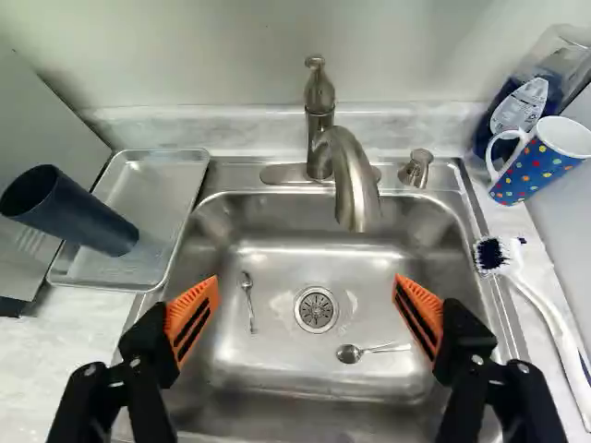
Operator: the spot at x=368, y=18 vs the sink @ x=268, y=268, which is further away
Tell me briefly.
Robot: It would be the sink @ x=268, y=268.
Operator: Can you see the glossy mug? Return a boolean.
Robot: true
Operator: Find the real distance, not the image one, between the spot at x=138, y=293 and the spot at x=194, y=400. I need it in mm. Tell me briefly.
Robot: My estimate is 209 millimetres.
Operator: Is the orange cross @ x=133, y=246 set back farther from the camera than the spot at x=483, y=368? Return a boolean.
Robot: This image doesn't seem to have an orange cross in it.
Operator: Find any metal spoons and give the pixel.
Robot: x=349, y=353
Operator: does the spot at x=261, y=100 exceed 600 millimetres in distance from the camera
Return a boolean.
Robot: false
